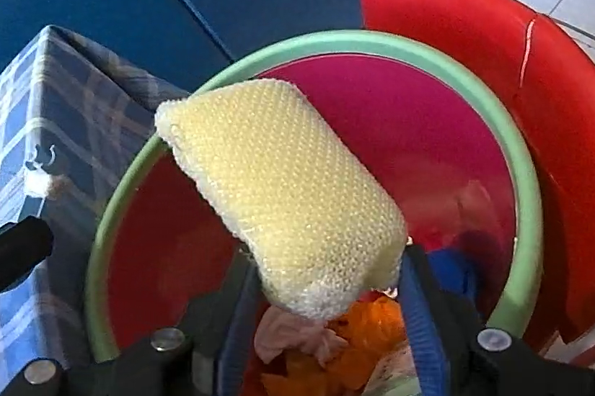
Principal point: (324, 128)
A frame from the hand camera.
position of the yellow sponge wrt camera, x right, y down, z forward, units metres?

(-0.012, 0.015, 0.117)

